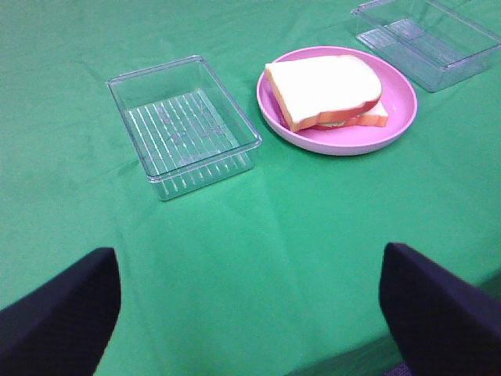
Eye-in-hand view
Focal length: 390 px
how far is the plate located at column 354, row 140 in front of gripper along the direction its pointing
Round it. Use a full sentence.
Only counting the approach direction, the plate is forward of the fingertip plane by 15 in.

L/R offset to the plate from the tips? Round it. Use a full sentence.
The left/right gap between the gripper fingers and the plate measures 6 in to the right.

